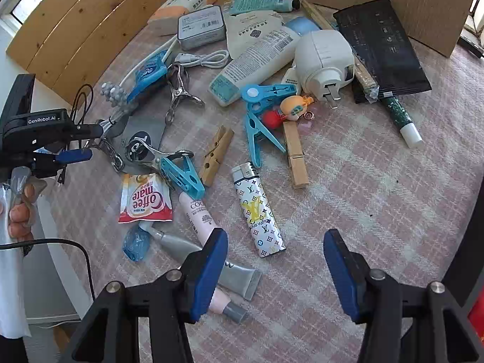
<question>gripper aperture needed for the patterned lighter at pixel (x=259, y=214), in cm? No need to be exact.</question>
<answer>2 cm</answer>
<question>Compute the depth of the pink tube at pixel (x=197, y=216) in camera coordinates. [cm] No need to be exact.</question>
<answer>17 cm</answer>
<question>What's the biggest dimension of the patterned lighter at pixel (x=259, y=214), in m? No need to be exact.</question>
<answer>0.08 m</answer>
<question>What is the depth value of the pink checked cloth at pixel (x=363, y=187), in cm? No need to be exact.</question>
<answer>17 cm</answer>
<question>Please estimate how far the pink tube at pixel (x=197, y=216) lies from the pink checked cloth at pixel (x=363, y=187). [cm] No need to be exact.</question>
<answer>14 cm</answer>
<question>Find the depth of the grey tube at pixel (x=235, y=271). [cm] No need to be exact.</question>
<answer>17 cm</answer>
